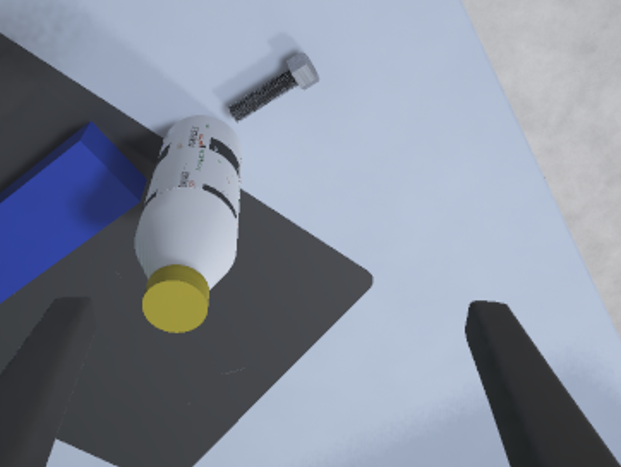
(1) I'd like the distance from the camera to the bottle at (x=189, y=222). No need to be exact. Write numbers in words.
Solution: Three hundred thirty-eight millimetres
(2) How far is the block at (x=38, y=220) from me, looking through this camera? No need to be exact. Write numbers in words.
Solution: Four hundred forty-two millimetres
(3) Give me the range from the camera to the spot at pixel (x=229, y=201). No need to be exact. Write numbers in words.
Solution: Three hundred seventy-two millimetres
